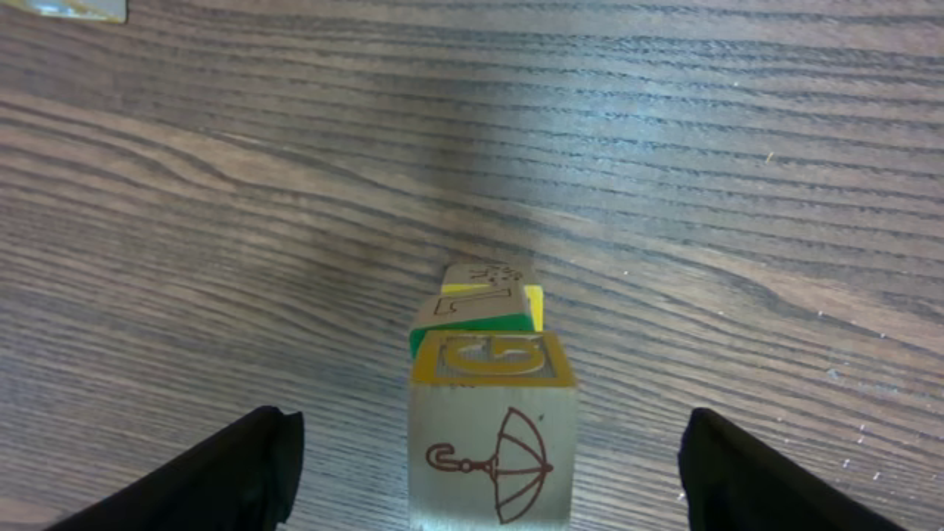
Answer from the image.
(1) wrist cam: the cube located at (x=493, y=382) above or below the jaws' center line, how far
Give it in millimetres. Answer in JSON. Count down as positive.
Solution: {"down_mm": -17}
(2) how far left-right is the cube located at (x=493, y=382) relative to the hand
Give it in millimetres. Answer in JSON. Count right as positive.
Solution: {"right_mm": 4}
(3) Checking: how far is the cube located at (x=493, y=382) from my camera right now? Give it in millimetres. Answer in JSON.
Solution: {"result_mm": 84}
